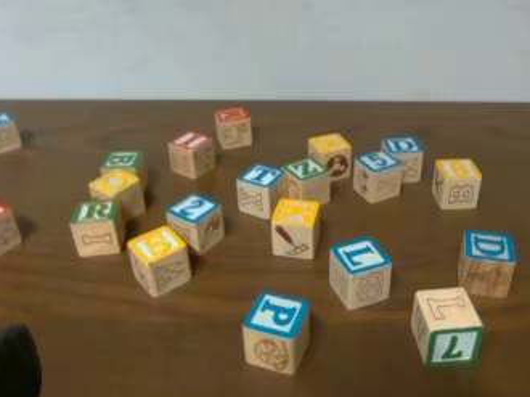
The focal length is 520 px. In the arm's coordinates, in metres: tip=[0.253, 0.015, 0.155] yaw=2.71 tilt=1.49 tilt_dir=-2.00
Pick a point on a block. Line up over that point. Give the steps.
Block: at (275, 330)
Where the gripper would land: below the image
Offset right in the image ≈ -0.017 m
Offset up in the image ≈ 0.140 m
Image right, in the arm's axes = (cos(yaw), sin(yaw)) = (cos(2.71), sin(2.71)) = (-0.908, 0.418)
Image up, in the arm's axes = (-sin(yaw), cos(yaw)) = (-0.418, -0.908)
Move = offset right × image right + offset up × image up = -0.017 × (-0.908, 0.418) + 0.140 × (-0.418, -0.908) = (-0.043, -0.134) m
Goal = tip + move = (0.253, 0.015) + (-0.043, -0.134) = (0.210, -0.119) m
Length of the move = √((-0.043)² + (-0.134)²) = 0.141 m
Lined up to begin with (within 0.02 m)? 0.141 ≥ 0.02, so no
